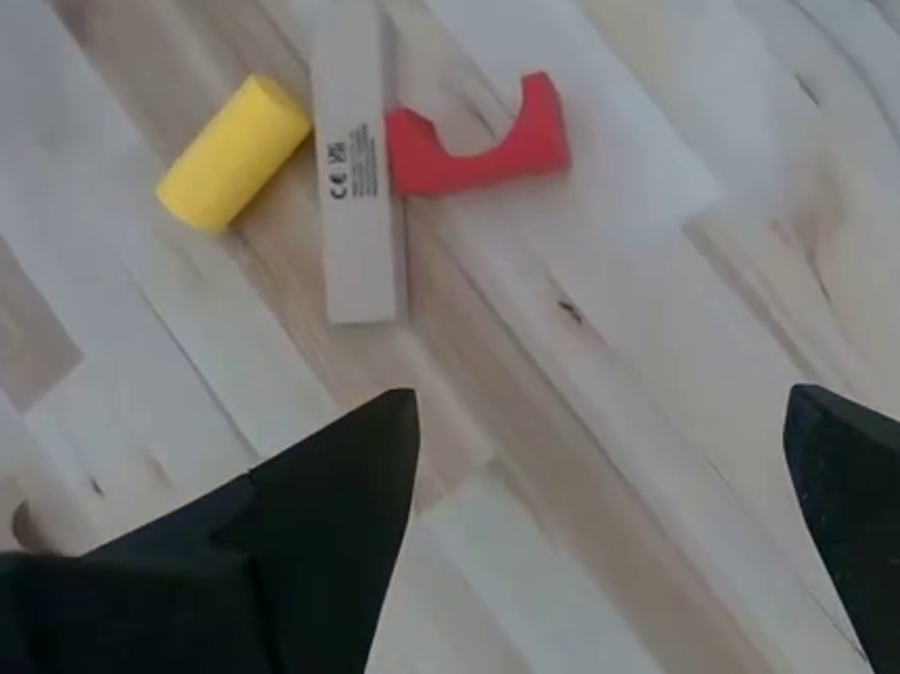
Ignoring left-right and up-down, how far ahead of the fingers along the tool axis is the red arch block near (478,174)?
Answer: Approximately 15 centimeters.
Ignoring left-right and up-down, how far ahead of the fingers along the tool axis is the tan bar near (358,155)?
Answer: Approximately 17 centimeters.
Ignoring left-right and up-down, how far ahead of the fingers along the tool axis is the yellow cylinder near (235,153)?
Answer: Approximately 17 centimeters.
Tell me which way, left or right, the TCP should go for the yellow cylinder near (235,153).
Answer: Left.
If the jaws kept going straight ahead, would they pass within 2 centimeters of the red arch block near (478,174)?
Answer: No.
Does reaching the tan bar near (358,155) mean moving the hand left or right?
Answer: Left.
